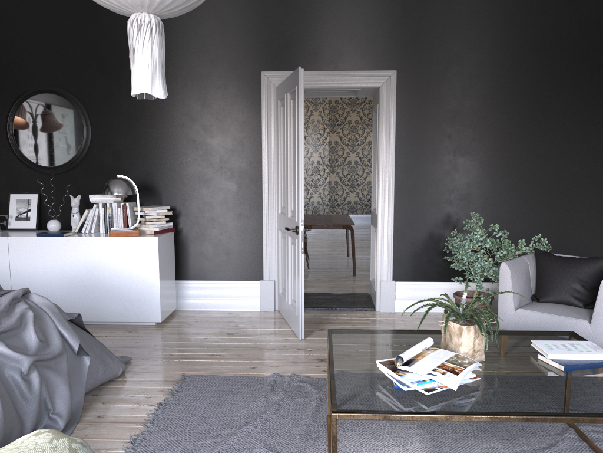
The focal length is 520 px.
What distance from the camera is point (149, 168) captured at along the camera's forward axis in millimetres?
5582

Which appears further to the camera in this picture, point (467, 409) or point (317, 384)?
point (317, 384)

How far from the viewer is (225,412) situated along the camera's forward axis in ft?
10.8

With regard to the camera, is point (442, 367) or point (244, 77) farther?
point (244, 77)

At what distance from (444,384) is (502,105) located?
401cm

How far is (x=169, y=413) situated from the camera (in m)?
3.26

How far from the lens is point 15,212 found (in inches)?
221

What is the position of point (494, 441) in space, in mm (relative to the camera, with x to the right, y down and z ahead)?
(1079, 1139, 2913)

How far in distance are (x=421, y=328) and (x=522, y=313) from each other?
120cm

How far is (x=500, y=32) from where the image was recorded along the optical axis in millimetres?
5286

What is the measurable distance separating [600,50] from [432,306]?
13.9ft

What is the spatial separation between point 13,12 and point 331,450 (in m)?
5.58

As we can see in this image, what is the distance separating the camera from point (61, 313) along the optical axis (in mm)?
3592

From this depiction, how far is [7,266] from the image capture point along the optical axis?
200 inches

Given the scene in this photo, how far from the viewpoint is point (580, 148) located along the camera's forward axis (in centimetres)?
539

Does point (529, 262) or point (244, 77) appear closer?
point (529, 262)

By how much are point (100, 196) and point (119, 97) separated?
108 cm

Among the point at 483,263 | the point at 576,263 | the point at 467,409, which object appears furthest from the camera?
the point at 483,263

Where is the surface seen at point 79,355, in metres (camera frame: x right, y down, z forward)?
(-1.45, 0.77, 3.40)

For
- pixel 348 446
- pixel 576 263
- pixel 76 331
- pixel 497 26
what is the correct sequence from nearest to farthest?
1. pixel 348 446
2. pixel 76 331
3. pixel 576 263
4. pixel 497 26

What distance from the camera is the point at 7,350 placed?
2.84 metres

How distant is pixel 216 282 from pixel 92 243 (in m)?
1.34

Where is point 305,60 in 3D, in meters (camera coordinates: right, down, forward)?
(0.05, -1.82, 5.39)
